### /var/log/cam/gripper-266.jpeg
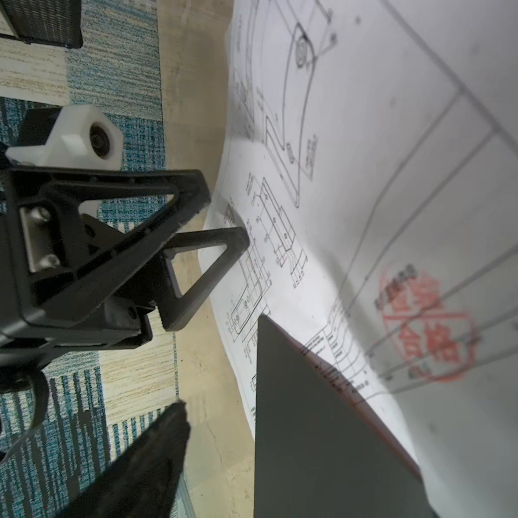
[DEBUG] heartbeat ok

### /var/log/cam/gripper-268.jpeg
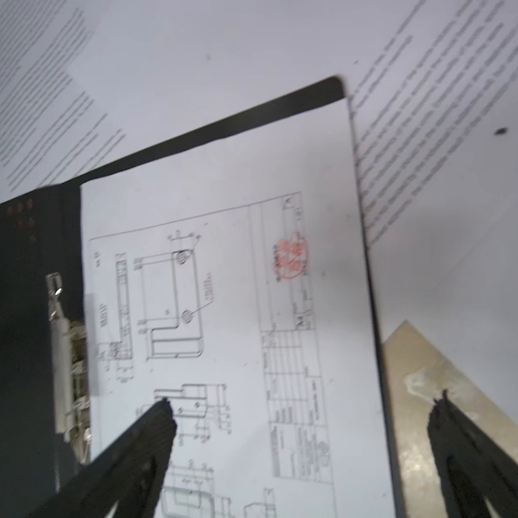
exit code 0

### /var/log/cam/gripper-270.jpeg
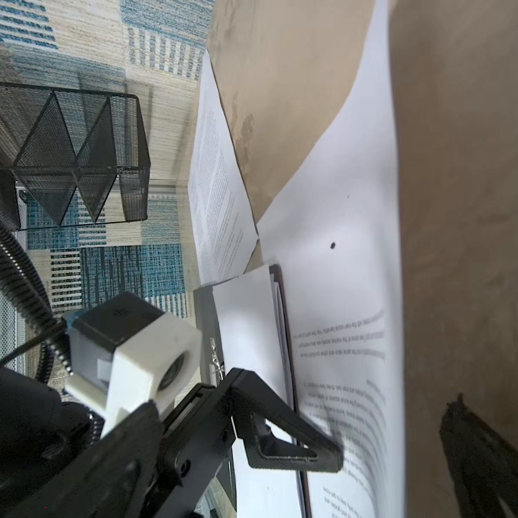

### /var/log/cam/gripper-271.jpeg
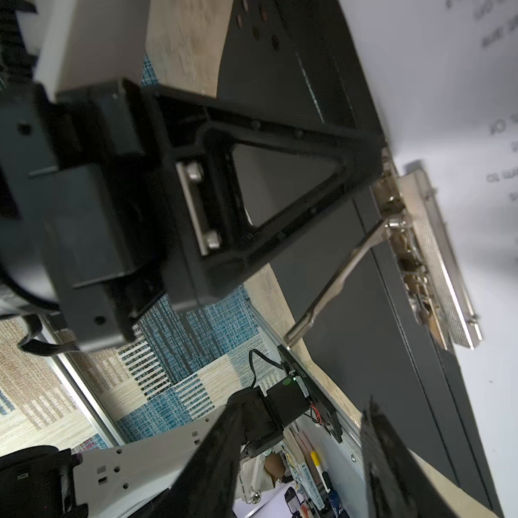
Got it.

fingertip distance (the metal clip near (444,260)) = 3.1 in
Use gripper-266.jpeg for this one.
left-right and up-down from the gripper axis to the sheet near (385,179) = 1.2 in to the right, then 2.5 in up
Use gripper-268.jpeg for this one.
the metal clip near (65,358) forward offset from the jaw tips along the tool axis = 4.3 in
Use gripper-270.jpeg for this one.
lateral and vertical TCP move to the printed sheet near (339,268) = 0.9 in to the right, then 0.3 in up
